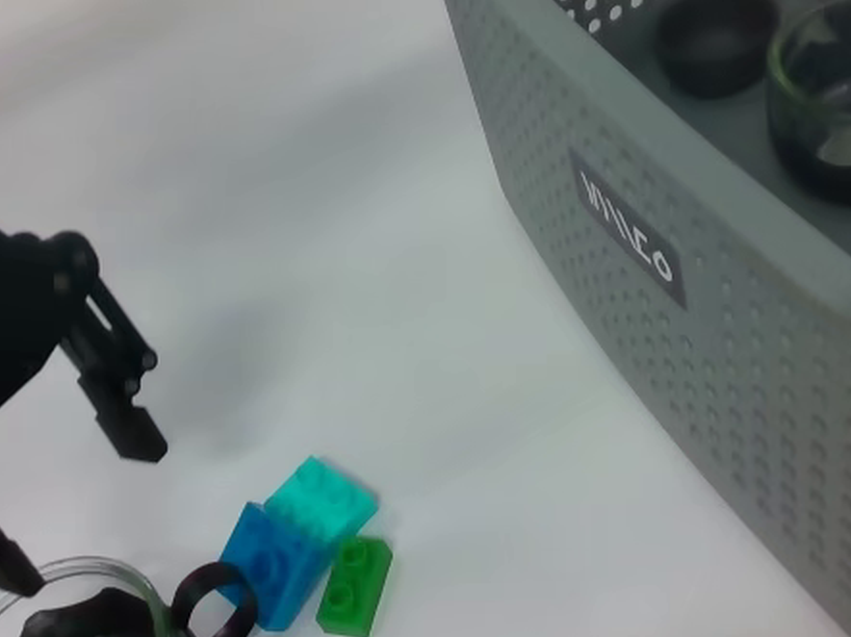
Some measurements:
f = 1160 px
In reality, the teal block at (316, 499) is 3.2 centimetres wide.
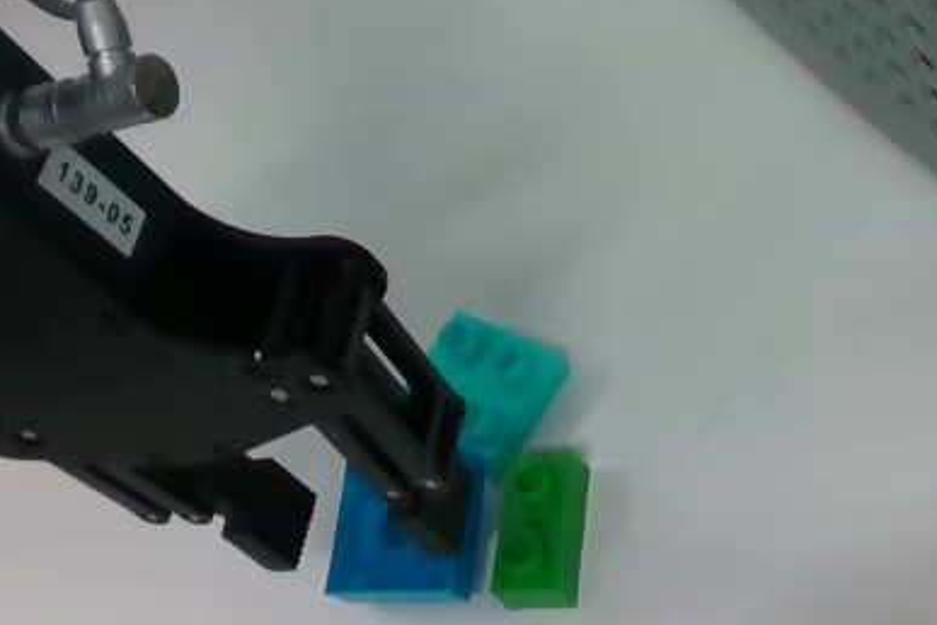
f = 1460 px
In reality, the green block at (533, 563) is 1.7 centimetres wide.
